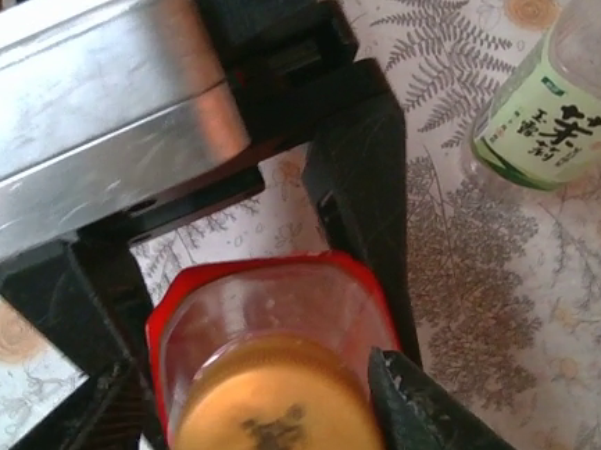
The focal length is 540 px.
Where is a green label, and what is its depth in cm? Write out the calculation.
Location: (544, 131)
Edges: (501, 90), (597, 162)
Size in pixels = sqrt((597 - 501)^2 + (162 - 90)^2) = 120 px
True size: about 5.8 cm
Distance from the camera = focal length * true size / size in pixels = 540 * 5.8 / 120 = 26.1 cm
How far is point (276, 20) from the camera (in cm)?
7.3
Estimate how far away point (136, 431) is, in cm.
9.2
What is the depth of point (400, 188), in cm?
12.6
